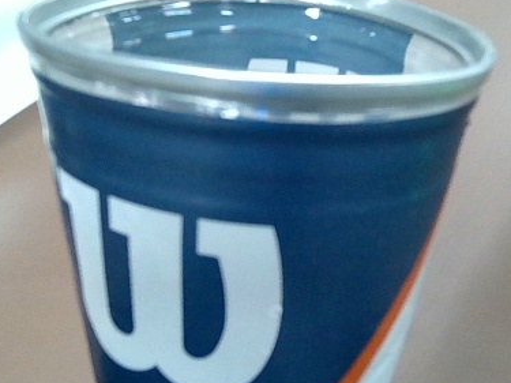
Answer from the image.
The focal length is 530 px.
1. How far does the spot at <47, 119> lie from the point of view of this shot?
79 millimetres
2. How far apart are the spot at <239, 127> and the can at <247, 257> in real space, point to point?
19 millimetres
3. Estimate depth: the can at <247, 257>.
75 millimetres
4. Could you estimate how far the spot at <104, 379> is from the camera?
97 millimetres
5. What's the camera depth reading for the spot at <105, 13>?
107 millimetres
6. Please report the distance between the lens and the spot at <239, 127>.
67 millimetres
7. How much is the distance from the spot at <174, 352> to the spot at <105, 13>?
67 millimetres
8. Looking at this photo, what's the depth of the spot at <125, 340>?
87 millimetres
